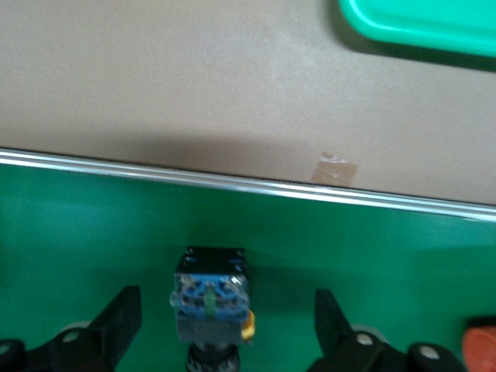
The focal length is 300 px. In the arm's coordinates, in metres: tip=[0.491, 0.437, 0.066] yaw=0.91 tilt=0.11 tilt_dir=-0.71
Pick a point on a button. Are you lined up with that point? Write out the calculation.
Button: pixel (211, 298)
Spot straight below the gripper: (230, 292)
Error right in the image ~ -0.011 m
Error up in the image ~ -0.004 m
Image right, in the arm's axes = (cos(yaw), sin(yaw)) = (cos(0.91), sin(0.91)) = (0.614, 0.790)
Image up, in the arm's axes = (-sin(yaw), cos(yaw)) = (-0.790, 0.614)
Move = error right * image right + error up * image up = -0.011 * (0.614, 0.790) + (-0.004) * (-0.790, 0.614) = (-0.004, -0.011) m
New position = tip + move = (0.491, 0.437) + (-0.004, -0.011) = (0.487, 0.426) m
Length of the move = sqrt((-0.004)**2 + (-0.011)**2) = 0.012 m
Lined up (within 0.02 m)? 0.012 < 0.02, so yes
